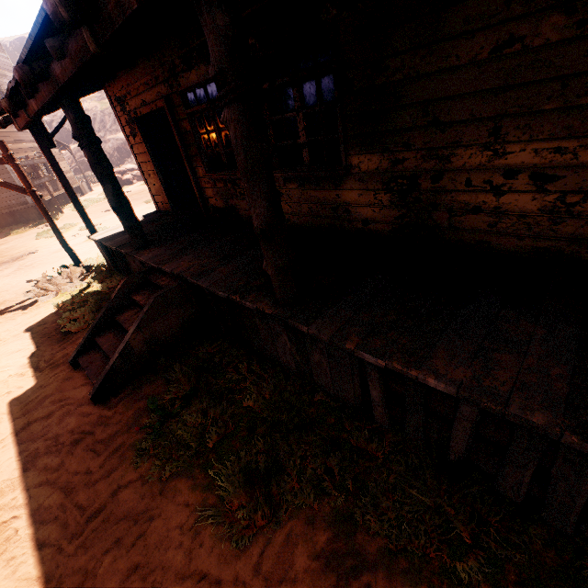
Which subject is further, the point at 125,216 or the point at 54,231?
the point at 54,231

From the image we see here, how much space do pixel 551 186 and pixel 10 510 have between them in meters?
5.84

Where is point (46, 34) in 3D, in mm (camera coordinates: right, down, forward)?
(-2332, -2445, 2770)

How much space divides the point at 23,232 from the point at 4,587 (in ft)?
59.5

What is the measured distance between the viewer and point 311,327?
2.67 m

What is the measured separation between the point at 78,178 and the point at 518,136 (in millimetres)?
35695

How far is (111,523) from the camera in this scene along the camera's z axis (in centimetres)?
257

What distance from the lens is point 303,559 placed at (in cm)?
210

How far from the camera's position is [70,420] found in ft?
12.0

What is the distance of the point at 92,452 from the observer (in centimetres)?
321

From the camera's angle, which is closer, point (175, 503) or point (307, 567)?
point (307, 567)

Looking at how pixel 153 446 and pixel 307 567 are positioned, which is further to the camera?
pixel 153 446

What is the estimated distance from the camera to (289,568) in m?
2.09

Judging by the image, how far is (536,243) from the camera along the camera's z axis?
2846 millimetres

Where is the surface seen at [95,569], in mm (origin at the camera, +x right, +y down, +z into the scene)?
(-1555, 2152, 2299)

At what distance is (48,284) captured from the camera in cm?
678

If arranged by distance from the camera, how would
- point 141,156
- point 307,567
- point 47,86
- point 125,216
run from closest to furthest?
point 307,567
point 47,86
point 125,216
point 141,156

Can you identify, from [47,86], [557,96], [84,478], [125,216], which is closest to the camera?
[557,96]

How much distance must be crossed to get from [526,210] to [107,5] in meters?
3.78

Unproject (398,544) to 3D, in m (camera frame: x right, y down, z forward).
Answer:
(0.72, 1.73, 2.03)

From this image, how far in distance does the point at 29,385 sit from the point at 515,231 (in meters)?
6.65

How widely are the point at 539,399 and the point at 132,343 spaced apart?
13.8ft

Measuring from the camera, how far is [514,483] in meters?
2.02
